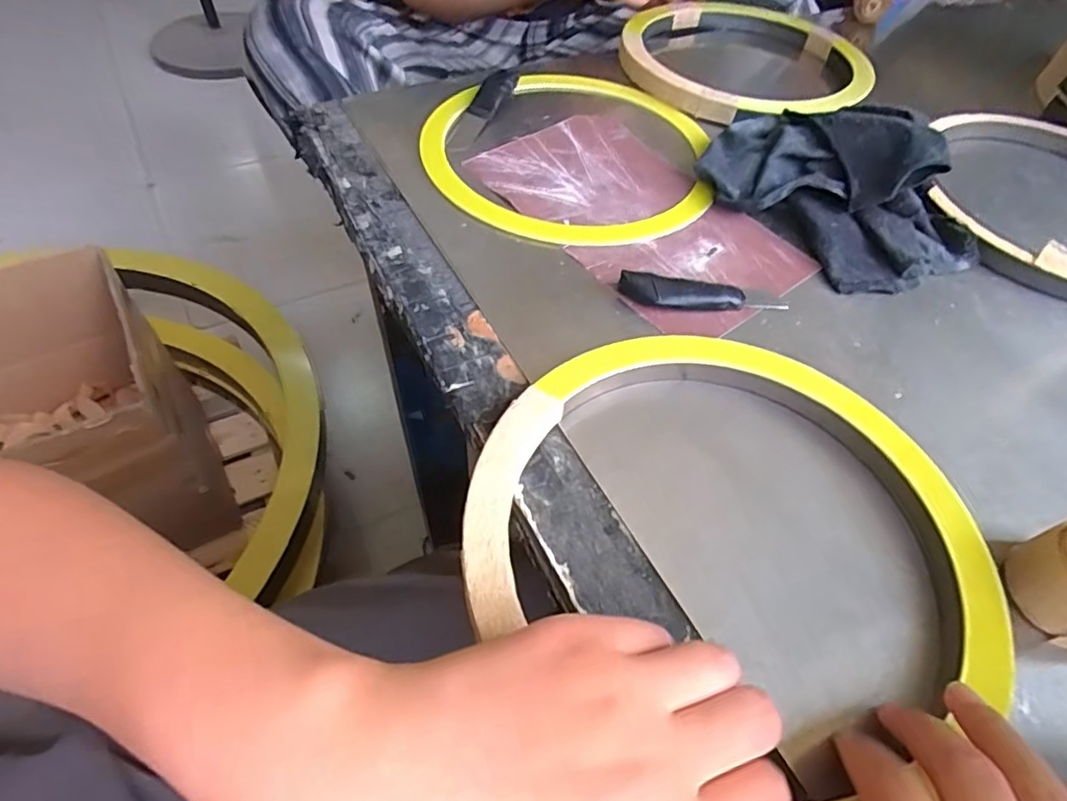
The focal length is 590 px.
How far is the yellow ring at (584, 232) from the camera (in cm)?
45.1
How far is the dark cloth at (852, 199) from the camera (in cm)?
41.0
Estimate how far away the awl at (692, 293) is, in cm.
35.9
